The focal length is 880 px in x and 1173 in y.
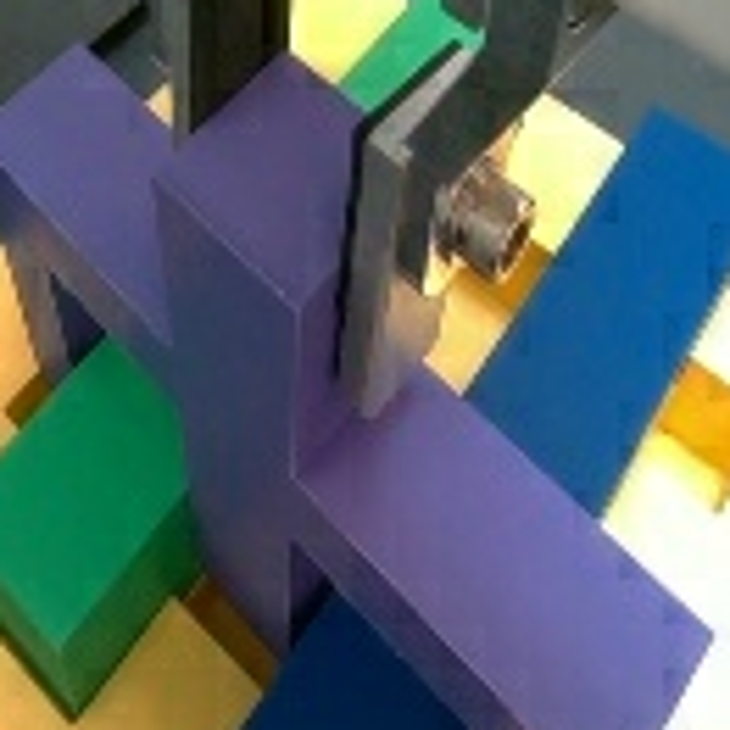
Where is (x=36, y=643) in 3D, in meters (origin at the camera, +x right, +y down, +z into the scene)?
(-0.071, 0.045, 0.178)

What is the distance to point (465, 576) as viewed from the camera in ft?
0.47

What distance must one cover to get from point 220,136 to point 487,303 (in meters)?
0.17

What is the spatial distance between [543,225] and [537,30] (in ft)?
0.59

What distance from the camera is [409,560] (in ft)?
0.47

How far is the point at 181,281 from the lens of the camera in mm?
142

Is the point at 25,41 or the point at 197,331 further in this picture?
the point at 25,41

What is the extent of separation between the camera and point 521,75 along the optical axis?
4.14 inches

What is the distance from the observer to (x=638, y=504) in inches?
9.26

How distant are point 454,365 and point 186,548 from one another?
11.0cm

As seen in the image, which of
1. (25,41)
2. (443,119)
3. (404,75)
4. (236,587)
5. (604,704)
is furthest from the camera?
(25,41)

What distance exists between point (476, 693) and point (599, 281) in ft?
0.38

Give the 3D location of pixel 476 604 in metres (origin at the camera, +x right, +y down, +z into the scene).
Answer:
(0.018, 0.029, 0.141)

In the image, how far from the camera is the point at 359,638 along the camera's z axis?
0.18 m

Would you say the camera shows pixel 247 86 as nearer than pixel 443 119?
No

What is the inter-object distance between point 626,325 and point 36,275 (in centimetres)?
14.3

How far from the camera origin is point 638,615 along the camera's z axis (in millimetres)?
144

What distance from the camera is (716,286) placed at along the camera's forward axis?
0.23 meters

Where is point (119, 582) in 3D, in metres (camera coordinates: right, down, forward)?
(-0.052, 0.034, 0.178)

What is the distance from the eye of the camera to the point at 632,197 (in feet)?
0.81

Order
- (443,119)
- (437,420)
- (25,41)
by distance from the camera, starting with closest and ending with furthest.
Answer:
(443,119)
(437,420)
(25,41)

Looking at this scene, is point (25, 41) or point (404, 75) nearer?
point (404, 75)

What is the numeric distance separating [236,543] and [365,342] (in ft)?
0.23
